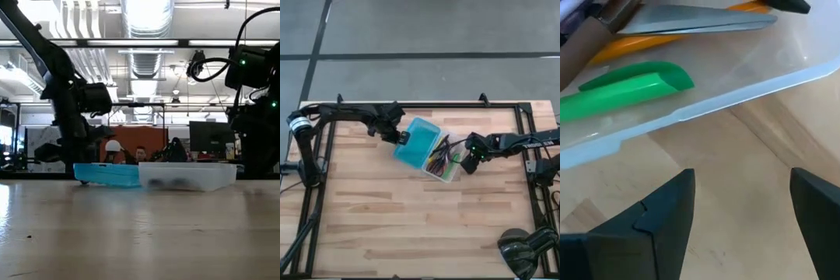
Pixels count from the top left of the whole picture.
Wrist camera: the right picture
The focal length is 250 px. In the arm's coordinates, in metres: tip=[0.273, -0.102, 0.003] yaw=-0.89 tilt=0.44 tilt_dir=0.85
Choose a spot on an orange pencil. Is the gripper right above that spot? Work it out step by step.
Orange pencil: at (632, 47)
Spot straight below the gripper: (748, 179)
Offset right in the image ≈ -0.055 m
Offset up in the image ≈ 0.064 m
Image right, in the arm's axes = (cos(yaw), sin(yaw)) = (cos(-0.89), sin(-0.89)) = (0.629, -0.777)
Image up, in the arm's axes = (-sin(yaw), cos(yaw)) = (0.777, 0.629)
Move = offset right · image right + offset up · image up = -0.055 · (0.629, -0.777) + 0.064 · (0.777, 0.629) = (0.015, 0.083) m
New position = tip + move = (0.273, -0.102) + (0.015, 0.083) = (0.288, -0.019) m
Distance to move = √(0.015² + 0.083²) = 0.084 m
Lined up (within 0.02 m)? 0.084 ≥ 0.02, so no
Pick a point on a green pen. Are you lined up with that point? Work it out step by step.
Green pen: at (593, 98)
Spot straight below the gripper: (748, 179)
Offset right in the image ≈ -0.071 m
Offset up in the image ≈ 0.038 m
Image right, in the arm's axes = (cos(yaw), sin(yaw)) = (cos(-0.89), sin(-0.89)) = (0.629, -0.777)
Image up, in the arm's axes = (-sin(yaw), cos(yaw)) = (0.777, 0.629)
Move = offset right · image right + offset up · image up = -0.071 · (0.629, -0.777) + 0.038 · (0.777, 0.629) = (-0.015, 0.079) m
New position = tip + move = (0.273, -0.102) + (-0.015, 0.079) = (0.258, -0.023) m
Distance to move = √((-0.015)² + 0.079²) = 0.080 m
Lined up (within 0.02 m)? 0.080 ≥ 0.02, so no
